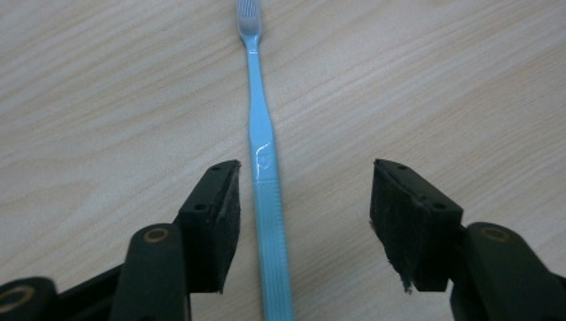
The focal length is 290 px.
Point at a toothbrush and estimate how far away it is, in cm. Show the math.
Location: (275, 282)
Edge pixels: (251, 161), (277, 159)
Size in the image = √((277 − 251)² + (161 − 159)²) = 26 px
Real size ≈ 1.2 cm
Distance = focal length × real size / size in the image = 290 × 1.2 / 26 = 13.4 cm
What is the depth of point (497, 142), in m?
0.150
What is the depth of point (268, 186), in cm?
13.7
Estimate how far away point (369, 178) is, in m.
0.144
